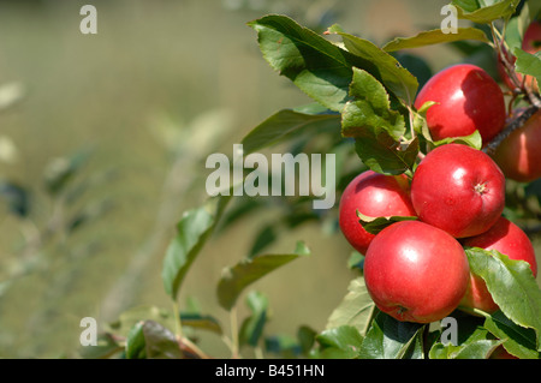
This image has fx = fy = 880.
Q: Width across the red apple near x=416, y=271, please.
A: 6.9 cm, roughly.
